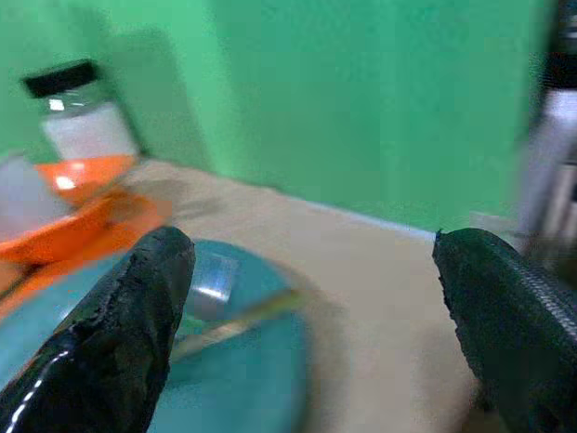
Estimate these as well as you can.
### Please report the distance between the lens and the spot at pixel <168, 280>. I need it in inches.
3.2 inches

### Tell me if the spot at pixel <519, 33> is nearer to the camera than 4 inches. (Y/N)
N

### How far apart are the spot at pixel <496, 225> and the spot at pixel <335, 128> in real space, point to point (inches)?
5.3 inches

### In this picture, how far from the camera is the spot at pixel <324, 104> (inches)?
11.5 inches

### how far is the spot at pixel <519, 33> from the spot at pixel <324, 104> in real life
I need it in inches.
5.4 inches

